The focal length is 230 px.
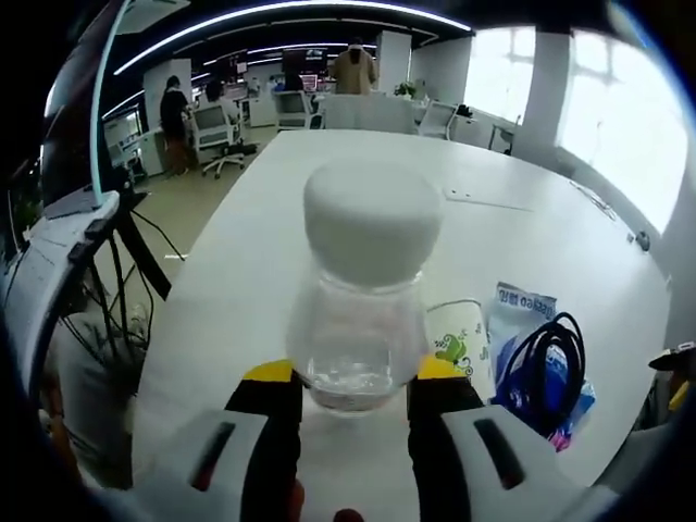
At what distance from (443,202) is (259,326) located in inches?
14.85

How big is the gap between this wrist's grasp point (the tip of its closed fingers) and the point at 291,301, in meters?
0.120

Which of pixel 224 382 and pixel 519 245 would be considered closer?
pixel 224 382

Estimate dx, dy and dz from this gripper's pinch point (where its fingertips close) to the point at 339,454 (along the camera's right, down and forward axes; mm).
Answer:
(-9, 94, 1)

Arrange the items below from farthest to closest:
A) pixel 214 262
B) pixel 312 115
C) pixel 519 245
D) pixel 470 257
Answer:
pixel 312 115 → pixel 519 245 → pixel 470 257 → pixel 214 262

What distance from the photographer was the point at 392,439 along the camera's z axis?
13.5cm

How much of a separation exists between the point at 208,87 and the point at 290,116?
1.041m

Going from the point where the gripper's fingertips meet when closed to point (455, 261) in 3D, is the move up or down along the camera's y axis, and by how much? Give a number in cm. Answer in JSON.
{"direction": "up", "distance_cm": 4.7}

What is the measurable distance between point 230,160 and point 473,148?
2.623 metres

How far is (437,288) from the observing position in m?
0.252

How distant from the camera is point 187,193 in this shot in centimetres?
198.1

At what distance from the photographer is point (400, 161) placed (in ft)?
1.867

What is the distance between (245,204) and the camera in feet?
1.194

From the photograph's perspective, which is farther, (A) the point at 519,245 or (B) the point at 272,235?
(A) the point at 519,245

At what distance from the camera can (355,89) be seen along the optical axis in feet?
6.479

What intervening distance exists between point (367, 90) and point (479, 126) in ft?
5.898

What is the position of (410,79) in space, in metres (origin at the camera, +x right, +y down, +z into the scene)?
(1.367, -4.390, 4.242)

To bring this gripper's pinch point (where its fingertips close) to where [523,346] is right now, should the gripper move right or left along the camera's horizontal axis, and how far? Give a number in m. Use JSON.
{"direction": "right", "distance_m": 0.145}

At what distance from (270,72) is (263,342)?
566.9 cm

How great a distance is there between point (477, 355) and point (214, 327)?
0.770ft

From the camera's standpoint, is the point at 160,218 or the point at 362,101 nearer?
the point at 362,101

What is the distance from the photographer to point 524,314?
0.208 metres

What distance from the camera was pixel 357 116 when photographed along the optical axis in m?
0.908

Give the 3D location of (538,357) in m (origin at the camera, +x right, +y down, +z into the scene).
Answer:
(0.153, 0.082, 0.132)

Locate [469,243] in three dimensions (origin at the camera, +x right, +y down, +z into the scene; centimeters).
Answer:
(17.6, -2.5, 32.2)

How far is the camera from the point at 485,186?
0.510 m

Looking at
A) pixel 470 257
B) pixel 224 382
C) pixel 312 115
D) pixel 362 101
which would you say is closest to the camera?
pixel 224 382
